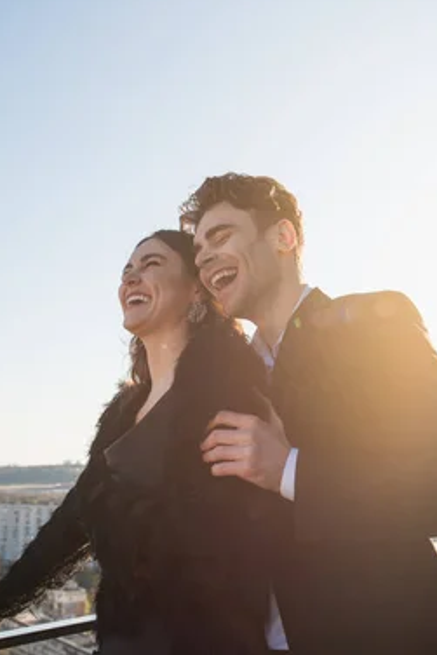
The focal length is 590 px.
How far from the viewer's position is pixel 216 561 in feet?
3.22

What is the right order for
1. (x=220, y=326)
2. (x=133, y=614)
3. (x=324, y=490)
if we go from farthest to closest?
1. (x=220, y=326)
2. (x=133, y=614)
3. (x=324, y=490)

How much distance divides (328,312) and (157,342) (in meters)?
0.47

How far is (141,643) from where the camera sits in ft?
3.43

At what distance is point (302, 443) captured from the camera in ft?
3.38

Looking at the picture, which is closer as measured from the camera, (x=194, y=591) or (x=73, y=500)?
(x=194, y=591)

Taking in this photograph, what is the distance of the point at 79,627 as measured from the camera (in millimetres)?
1666

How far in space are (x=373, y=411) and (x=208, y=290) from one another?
58cm

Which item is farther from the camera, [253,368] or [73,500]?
[73,500]

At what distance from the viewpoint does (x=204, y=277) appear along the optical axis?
134 cm

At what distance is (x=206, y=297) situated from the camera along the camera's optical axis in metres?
1.44

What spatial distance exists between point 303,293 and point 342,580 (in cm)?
57

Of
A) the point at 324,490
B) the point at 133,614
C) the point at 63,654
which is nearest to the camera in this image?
the point at 324,490

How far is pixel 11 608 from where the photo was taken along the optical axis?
1483 mm

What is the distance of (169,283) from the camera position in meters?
1.42

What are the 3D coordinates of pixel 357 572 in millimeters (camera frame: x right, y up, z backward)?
(233, -409, -986)

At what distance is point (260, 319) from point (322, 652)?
654 millimetres

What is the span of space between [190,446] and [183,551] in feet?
0.59

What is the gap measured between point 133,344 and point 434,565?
961mm

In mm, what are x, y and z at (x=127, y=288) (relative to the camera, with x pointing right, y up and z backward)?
(-221, 95, -1444)

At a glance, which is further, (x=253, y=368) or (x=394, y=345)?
(x=253, y=368)

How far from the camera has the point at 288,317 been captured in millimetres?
1272

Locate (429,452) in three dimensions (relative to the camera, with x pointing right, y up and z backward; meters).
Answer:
(0.31, -0.18, -0.88)
